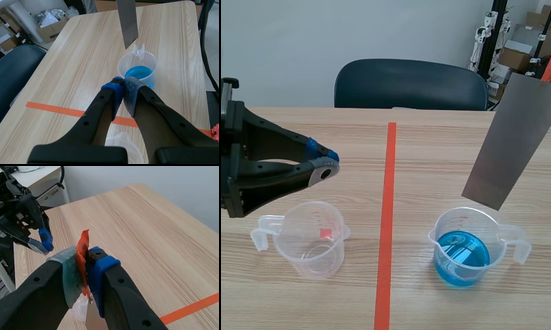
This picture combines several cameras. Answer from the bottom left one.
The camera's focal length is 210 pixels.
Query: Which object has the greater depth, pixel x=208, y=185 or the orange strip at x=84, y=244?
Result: Pixel x=208, y=185 is farther.
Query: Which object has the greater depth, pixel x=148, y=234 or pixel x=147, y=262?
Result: Pixel x=148, y=234 is farther.
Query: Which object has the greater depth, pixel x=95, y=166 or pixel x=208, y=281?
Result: Pixel x=95, y=166 is farther.
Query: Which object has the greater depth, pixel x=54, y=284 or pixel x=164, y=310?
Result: Pixel x=164, y=310 is farther.
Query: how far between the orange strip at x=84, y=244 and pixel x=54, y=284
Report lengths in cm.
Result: Close to 3.4 centimeters.
